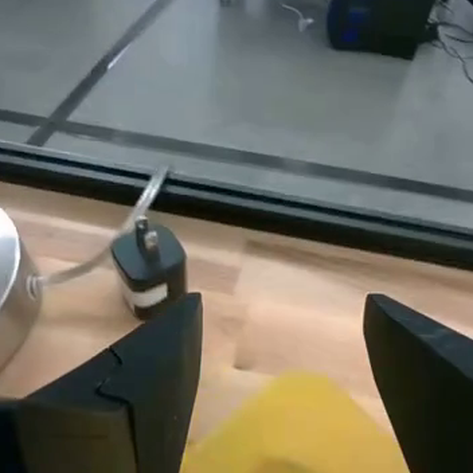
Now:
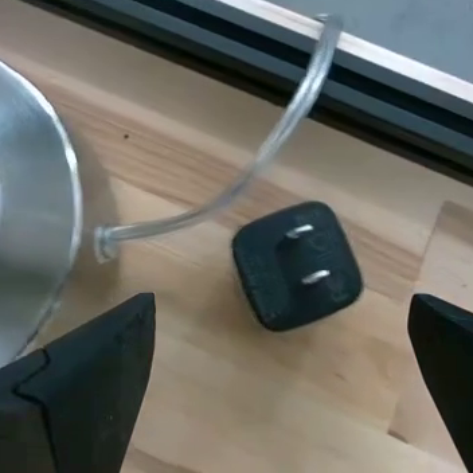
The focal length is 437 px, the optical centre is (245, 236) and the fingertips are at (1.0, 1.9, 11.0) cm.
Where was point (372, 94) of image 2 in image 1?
[190, 187]
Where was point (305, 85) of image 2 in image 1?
[148, 188]
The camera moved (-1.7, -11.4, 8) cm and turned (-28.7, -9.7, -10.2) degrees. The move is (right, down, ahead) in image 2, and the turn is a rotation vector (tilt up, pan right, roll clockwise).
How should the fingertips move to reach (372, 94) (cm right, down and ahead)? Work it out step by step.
In image 1: (190, 187)
Lens distortion: small
Without the rotation = (190, 187) rotated by (28.7, 9.7, 10.2) degrees = (296, -74)
Parallax in y = -74 - 94 = -168 px
Pixels from centre = -74 - 236 = -310 px
Depth = (focal length · move down - pixels from centre · move ahead) / parallax = (437 · (-11.4) - (-310) · 8) / (-168) = (-4981.8 - (-2480)) / (-168) = -2501.8 / (-168) = 14.9 cm
Right of the camera = (x - centre x) · depth / focal length = (372 - 245) · 14.9 / 437 = 4.3 cm
Down from the camera = (y - centre y) · depth / focal length = (94 - 236) · 14.9 / 437 = -4.8 cm
From the fingertips = (right, down, depth) - fingertips = (4.3, -4.8, 14.9) - (1.0, 1.9, 11.0) = (3.3, -6.7, 3.9) cm
Would closing now pinch that exact spot? no
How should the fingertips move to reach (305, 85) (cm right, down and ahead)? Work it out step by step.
In image 1: (148, 188)
Lens distortion: small
Without the rotation = (148, 188) rotated by (28.7, 9.7, 10.2) degrees = (246, -79)
Parallax in y = -79 - 85 = -164 px
Pixels from centre = -79 - 236 = -315 px
Depth = (focal length · move down - pixels from centre · move ahead) / parallax = (437 · (-11.4) - (-315) · 8) / (-164) = (-4981.8 - (-2520)) / (-164) = -2461.8 / (-164) = 15.0 cm
Right of the camera = (x - centre x) · depth / focal length = (305 - 245) · 15.0 / 437 = 2.1 cm
Down from the camera = (y - centre y) · depth / focal length = (85 - 236) · 15.0 / 437 = -5.2 cm
From the fingertips = (right, down, depth) - fingertips = (2.1, -5.2, 15.0) - (1.0, 1.9, 11.0) = (1.1, -7.1, 4.0) cm
Would closing now pinch that exact spot? no
